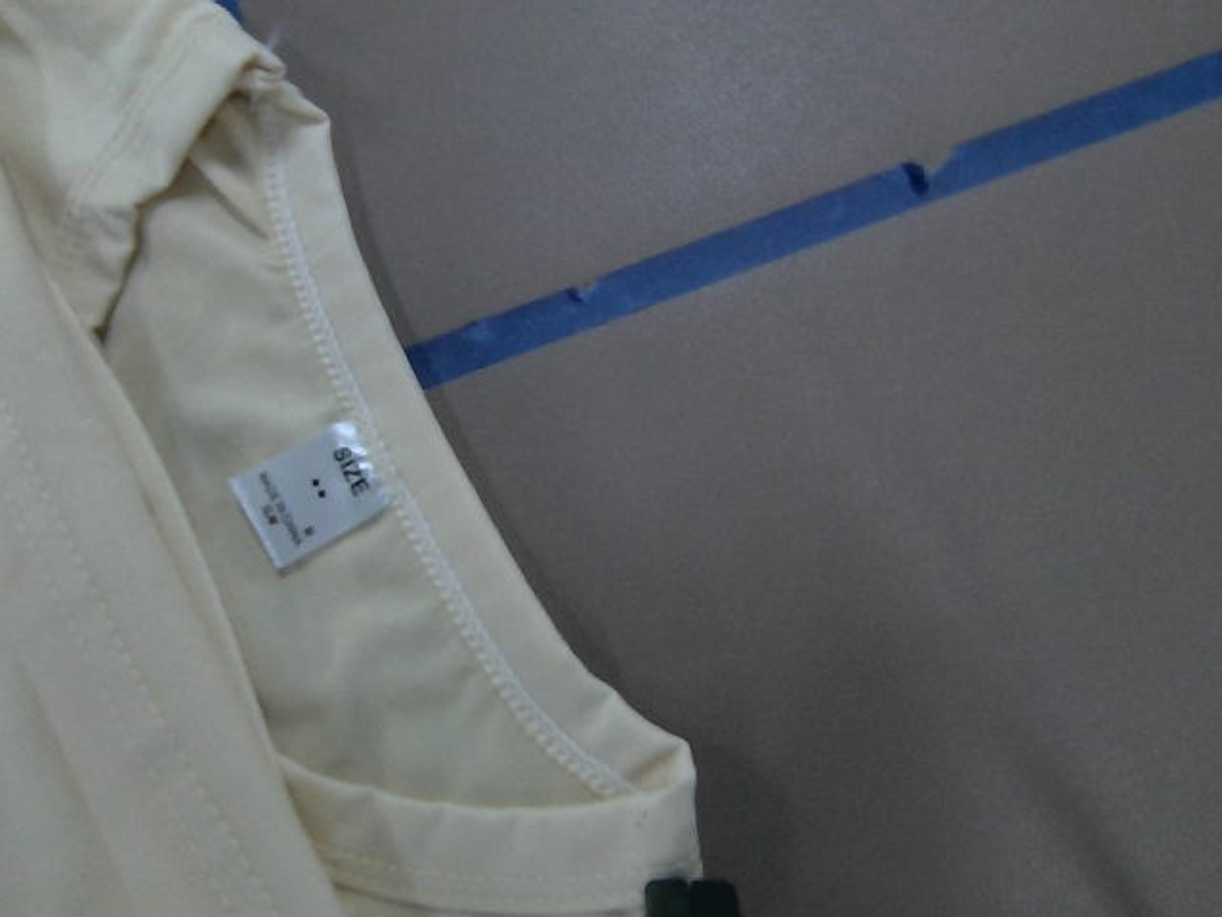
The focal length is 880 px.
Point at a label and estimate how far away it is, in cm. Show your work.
Position in the image: (316, 491)
Opposite edges: (253, 526), (371, 463)
Size in pixels = sqrt((371 - 253)^2 + (526 - 463)^2) = 134 px
Actual size: about 2.7 cm
Distance = focal length * actual size / size in pixels = 880 * 2.7 / 134 = 17.7 cm
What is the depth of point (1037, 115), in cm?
18.6
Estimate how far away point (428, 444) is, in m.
0.18
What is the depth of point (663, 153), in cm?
19.0
